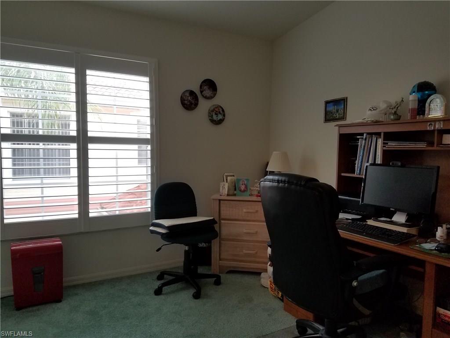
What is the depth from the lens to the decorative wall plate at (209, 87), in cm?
371.6
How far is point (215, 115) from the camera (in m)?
3.660
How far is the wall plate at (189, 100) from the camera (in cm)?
350.2
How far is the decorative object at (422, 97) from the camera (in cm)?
231.7
